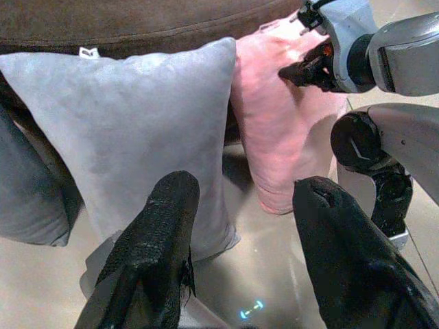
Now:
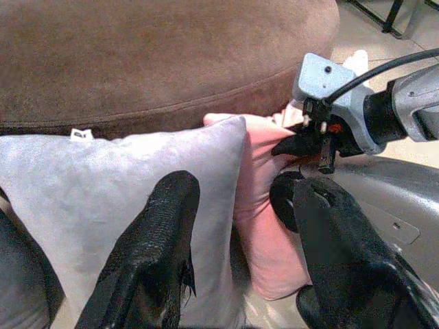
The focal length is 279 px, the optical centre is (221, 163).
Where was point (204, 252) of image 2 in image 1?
[198, 162]
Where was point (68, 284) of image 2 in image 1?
[85, 185]
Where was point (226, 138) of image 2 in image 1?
[218, 59]
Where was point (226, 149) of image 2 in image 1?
[217, 68]
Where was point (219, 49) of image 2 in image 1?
out of view
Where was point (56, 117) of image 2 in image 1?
[64, 37]
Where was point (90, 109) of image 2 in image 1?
[95, 30]
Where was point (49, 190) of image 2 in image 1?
[64, 100]
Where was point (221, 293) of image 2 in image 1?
[213, 201]
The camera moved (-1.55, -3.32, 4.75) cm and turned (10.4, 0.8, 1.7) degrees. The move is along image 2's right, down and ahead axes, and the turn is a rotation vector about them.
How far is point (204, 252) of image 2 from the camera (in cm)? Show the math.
Match in image 1: (198, 162)
Lens distortion: small
Corrected for the turn = (198, 162) rotated by (-10.4, -0.8, -1.7) degrees = (194, 214)
Shift in y = 214 - 252 = -38 px
Pixels from centre = 214 - 163 = 51 px
Depth = (focal length · move down - pixels from centre · move ahead) / shift = (279 · (-3.32) - 51 · 4.75) / (-38) = (-926.28 - 242.25) / (-38) = -1168.53 / (-38) = 30.8 cm
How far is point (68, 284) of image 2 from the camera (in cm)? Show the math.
Match in image 1: (85, 185)
Lens distortion: small
Corrected for the turn = (85, 185) rotated by (-10.4, -0.8, -1.7) degrees = (77, 242)
Shift in y = 242 - 284 = -42 px
Pixels from centre = 242 - 163 = 79 px
Depth = (focal length · move down - pixels from centre · move ahead) / shift = (279 · (-3.32) - 79 · 4.75) / (-42) = (-926.28 - 375.25) / (-42) = -1301.53 / (-42) = 31.0 cm
